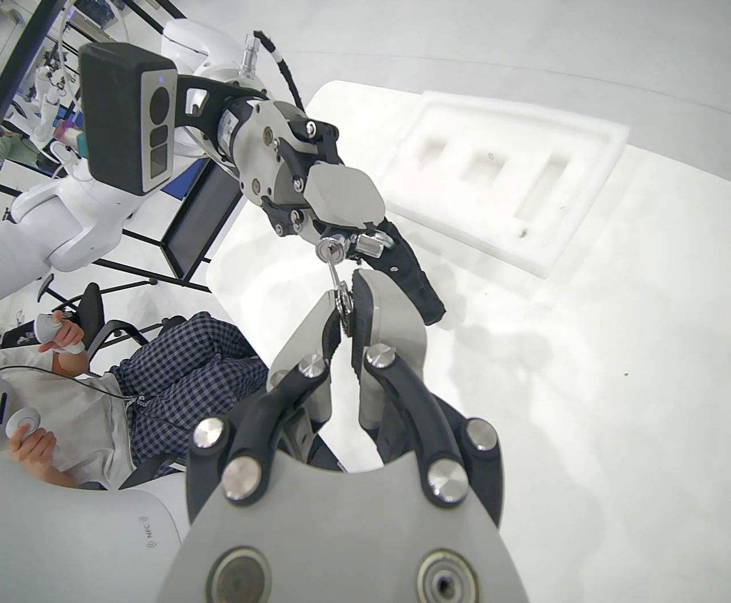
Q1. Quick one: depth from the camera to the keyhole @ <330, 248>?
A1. Its depth is about 16.9 centimetres.

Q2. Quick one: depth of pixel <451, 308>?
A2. Its depth is about 39.8 centimetres.

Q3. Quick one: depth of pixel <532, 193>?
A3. Its depth is about 35.2 centimetres.

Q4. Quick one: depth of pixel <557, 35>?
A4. Its depth is about 99.5 centimetres.

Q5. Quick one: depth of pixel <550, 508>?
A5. Its depth is about 28.7 centimetres.

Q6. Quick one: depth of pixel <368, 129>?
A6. Its depth is about 54.9 centimetres.

